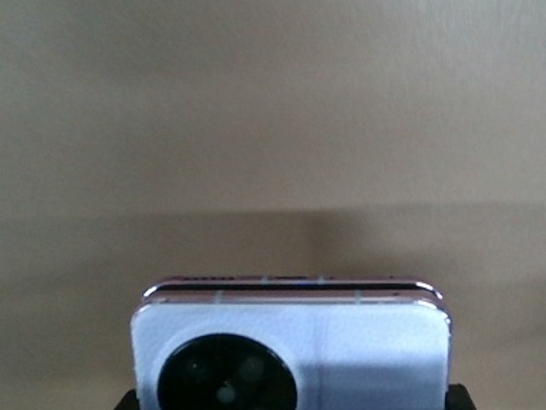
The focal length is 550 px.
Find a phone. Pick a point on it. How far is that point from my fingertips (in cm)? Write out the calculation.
Where the fingertips would meet: pixel (297, 402), depth ≈ 16.4 cm
Phone: pixel (290, 392), depth ≈ 12.9 cm
Forward = object depth − fingertip depth = 12.9 − 16.4 = -3.5 cm
Right of the fingertips ≈ 0.1 cm
Down from the fingertips ≈ -1.5 cm
Total distance = √(forward² + right² + down²) = √((-3.5)² + 0.1² + (-1.5)²) = 3.8 cm
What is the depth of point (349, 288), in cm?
13.4
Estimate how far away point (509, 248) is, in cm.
20.4
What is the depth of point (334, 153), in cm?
19.0
